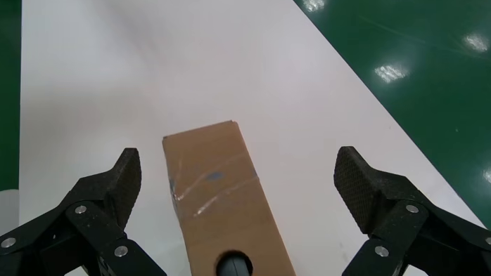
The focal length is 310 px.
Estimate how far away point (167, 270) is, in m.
0.385
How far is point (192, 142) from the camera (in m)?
0.193
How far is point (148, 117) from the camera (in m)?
0.509
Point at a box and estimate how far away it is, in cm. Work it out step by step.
Location: (227, 222)
Edge pixels: (180, 223), (266, 201)
Size in pixels = √((266 − 180)² + (223 − 201)²) = 89 px
Actual size ≈ 4.9 cm
Distance from the camera = focal length × actual size / size in pixels = 310 × 4.9 / 89 = 17.1 cm
